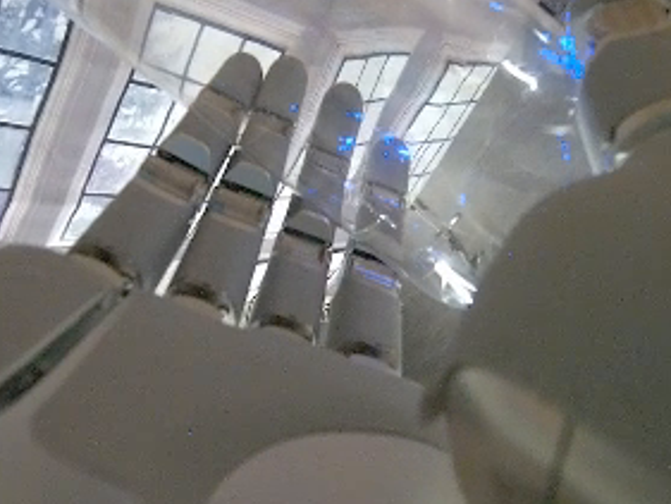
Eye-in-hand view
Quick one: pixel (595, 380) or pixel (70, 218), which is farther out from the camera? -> Pixel (70, 218) is further away.
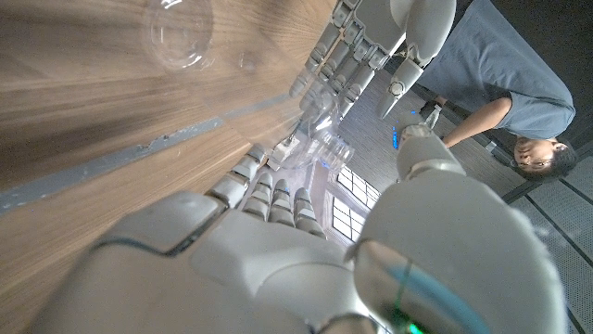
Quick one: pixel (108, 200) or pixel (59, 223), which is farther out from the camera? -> Pixel (108, 200) is further away.
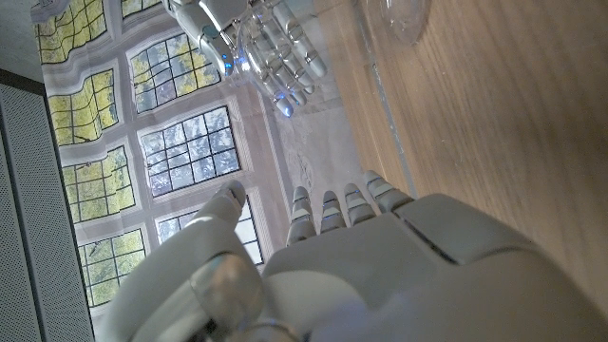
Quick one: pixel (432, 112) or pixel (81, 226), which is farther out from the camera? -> Pixel (81, 226) is further away.
